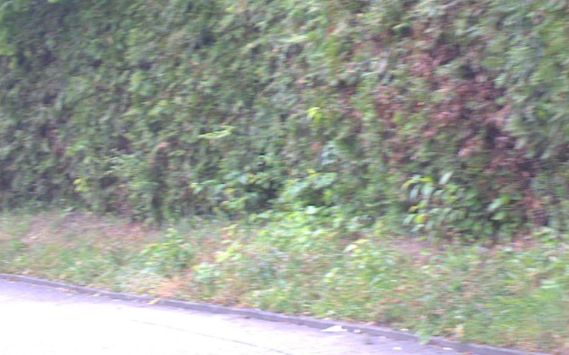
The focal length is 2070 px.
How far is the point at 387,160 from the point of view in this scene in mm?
14237

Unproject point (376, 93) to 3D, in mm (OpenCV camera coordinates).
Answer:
(627, -573, 14147)

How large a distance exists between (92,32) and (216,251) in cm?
388

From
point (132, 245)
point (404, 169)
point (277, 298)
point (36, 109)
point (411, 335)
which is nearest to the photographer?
point (411, 335)

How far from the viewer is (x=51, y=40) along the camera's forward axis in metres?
20.9

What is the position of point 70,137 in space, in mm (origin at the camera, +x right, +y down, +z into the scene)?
(-2157, -407, 20918)

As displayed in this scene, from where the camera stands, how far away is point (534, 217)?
12572 mm

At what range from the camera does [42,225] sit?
21.9 m

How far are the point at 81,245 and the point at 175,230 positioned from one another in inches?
69.5

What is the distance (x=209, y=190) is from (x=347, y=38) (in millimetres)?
3774

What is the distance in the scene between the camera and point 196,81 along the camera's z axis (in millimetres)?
17691

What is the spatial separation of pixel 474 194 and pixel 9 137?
10.1 meters

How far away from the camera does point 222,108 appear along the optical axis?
1728 centimetres

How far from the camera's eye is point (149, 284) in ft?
56.3

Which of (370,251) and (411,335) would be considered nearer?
(411,335)

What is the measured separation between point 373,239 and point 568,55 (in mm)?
3764

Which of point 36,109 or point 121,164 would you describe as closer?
point 121,164

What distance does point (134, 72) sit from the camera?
19202 millimetres

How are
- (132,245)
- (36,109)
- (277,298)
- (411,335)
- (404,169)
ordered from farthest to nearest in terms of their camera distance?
(36,109) → (132,245) → (277,298) → (404,169) → (411,335)

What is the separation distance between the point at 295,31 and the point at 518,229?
378 centimetres

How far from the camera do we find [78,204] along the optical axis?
2146cm

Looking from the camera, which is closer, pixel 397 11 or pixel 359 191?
pixel 397 11

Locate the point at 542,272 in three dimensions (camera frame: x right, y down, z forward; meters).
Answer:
(1.48, 0.54, 11.86)
